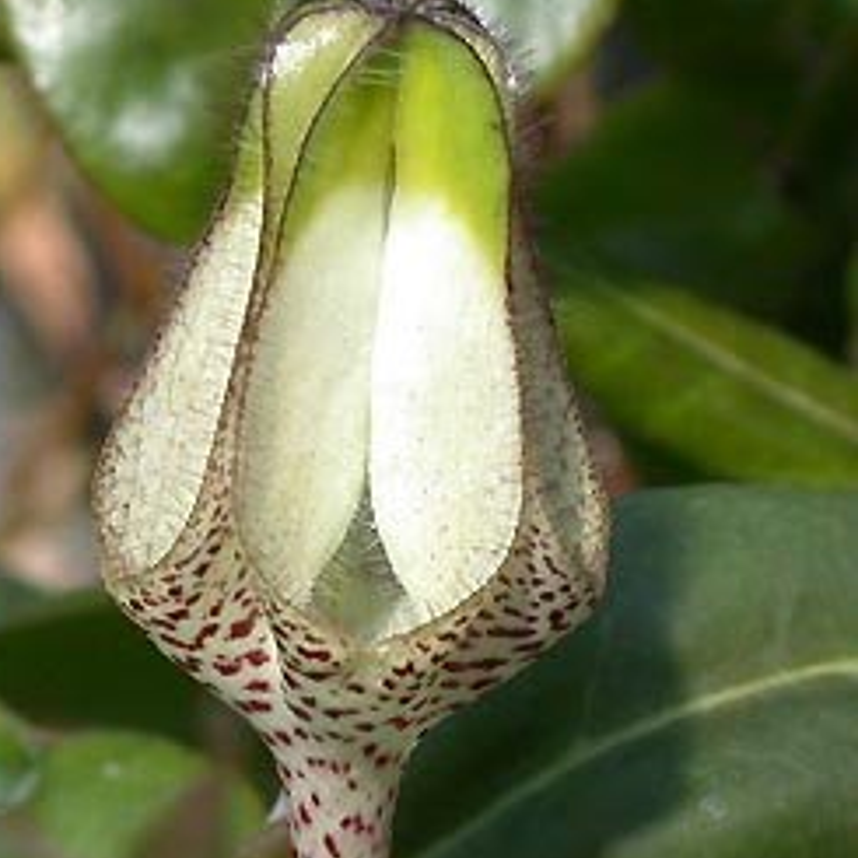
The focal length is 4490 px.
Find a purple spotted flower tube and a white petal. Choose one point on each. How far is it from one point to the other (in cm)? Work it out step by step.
Purple spotted flower tube: at (348, 565), depth ≈ 17.8 cm
White petal: at (450, 337), depth ≈ 17.0 cm
Offset in the image plane ≈ 0.9 cm
Depth offset = 17.8 - 17.0 = 0.8 cm
Total distance = √(offset in the image plane² + depth offset²) = √(0.9² + 0.8²) = 1.2 cm
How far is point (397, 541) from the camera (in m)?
0.175
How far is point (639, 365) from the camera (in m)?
0.239
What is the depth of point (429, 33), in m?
0.167
